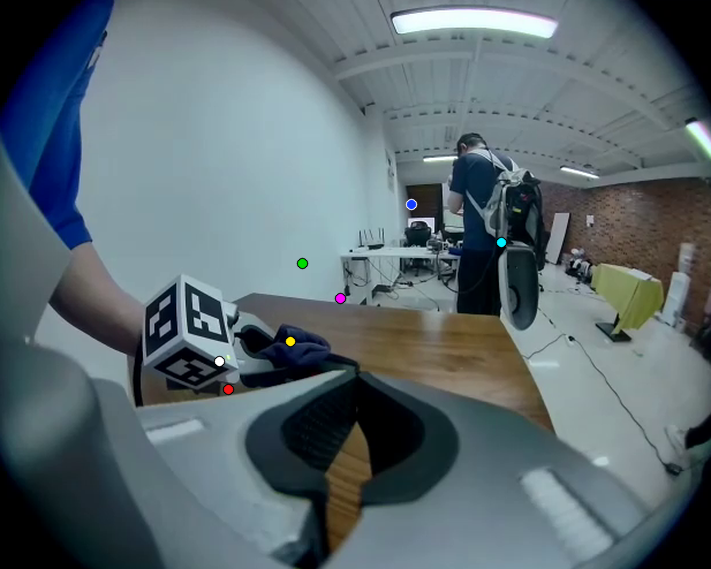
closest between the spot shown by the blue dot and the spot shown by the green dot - the spot shown by the green dot
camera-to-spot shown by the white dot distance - 12.3 cm
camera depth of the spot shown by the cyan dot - 72.0 cm
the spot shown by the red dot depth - 26.6 cm
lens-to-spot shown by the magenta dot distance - 169.5 cm
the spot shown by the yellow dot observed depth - 22.7 cm
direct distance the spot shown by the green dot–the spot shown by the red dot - 98.9 cm
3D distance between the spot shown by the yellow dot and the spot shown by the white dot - 10.9 cm
